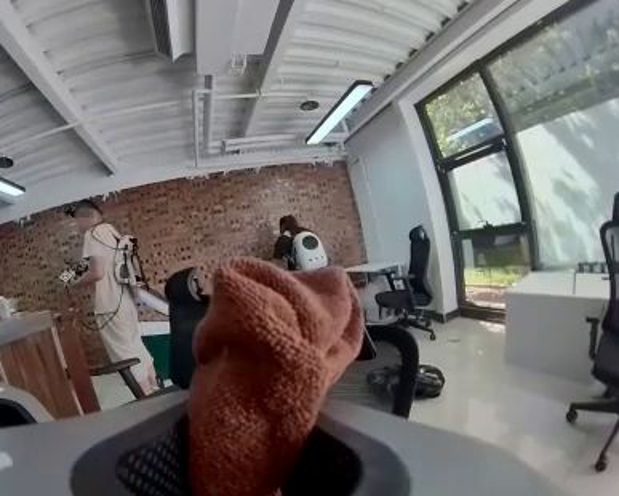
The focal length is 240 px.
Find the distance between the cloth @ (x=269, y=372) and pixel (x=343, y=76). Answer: ~3.17 m
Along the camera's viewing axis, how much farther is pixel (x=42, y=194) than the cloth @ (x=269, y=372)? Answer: Just about 1.94 m.
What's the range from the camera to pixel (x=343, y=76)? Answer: I'd estimate 2.52 m.
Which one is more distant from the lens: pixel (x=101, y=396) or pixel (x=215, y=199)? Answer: Pixel (x=215, y=199), it's more distant.
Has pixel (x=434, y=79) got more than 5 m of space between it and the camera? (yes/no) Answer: No.
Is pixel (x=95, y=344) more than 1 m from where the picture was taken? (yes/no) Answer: Yes.
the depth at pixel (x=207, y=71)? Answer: Close to 1.44 m.
